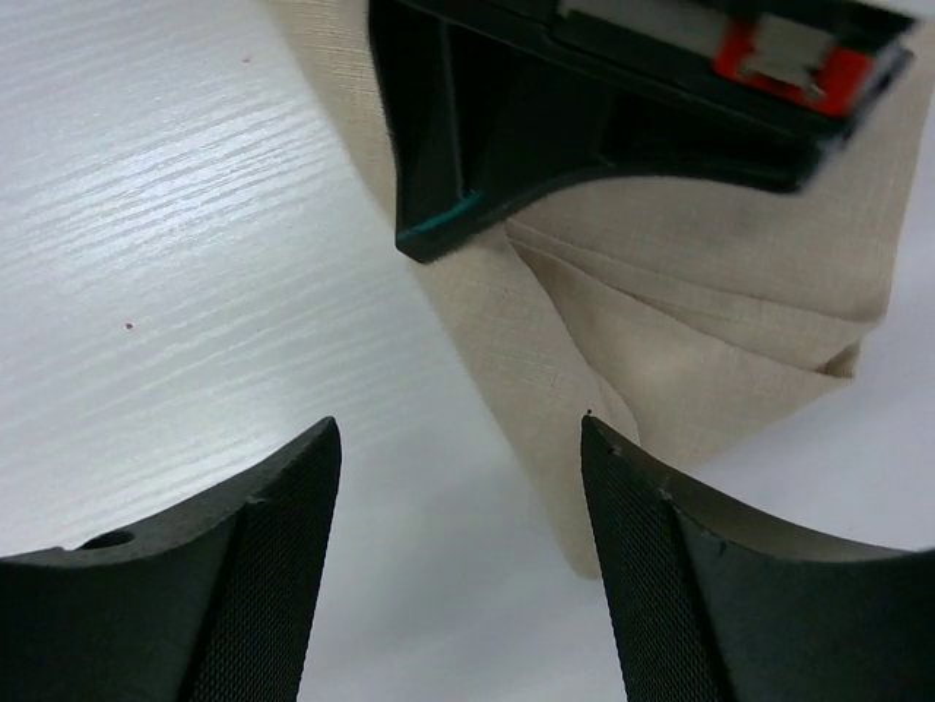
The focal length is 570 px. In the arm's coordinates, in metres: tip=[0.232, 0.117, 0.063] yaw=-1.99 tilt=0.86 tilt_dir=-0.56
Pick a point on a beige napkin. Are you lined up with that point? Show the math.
Beige napkin: pixel (682, 310)
Going straight down, the gripper lands at: (433, 409)
Gap right in the image ≈ 0.093 m
Gap up in the image ≈ 0.035 m
Image right, in the arm's axes = (cos(yaw), sin(yaw)) = (cos(-1.99), sin(-1.99)) = (-0.407, -0.913)
Image up, in the arm's axes = (-sin(yaw), cos(yaw)) = (0.913, -0.407)
Move = gap right × image right + gap up × image up = 0.093 × (-0.407, -0.913) + 0.035 × (0.913, -0.407) = (-0.006, -0.099) m
Goal = tip + move = (0.232, 0.117) + (-0.006, -0.099) = (0.226, 0.018) m
Length of the move = √((-0.006)² + (-0.099)²) = 0.099 m
Lined up (within 0.02 m)? 0.099 ≥ 0.02, so no
